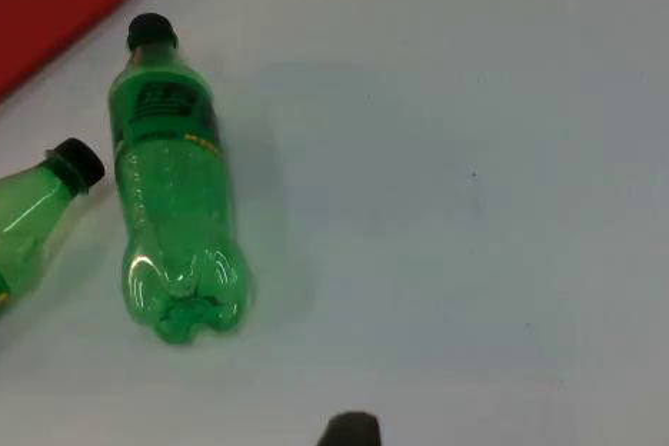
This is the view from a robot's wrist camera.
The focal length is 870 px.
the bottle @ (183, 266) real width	6 centimeters
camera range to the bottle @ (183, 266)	44 centimeters
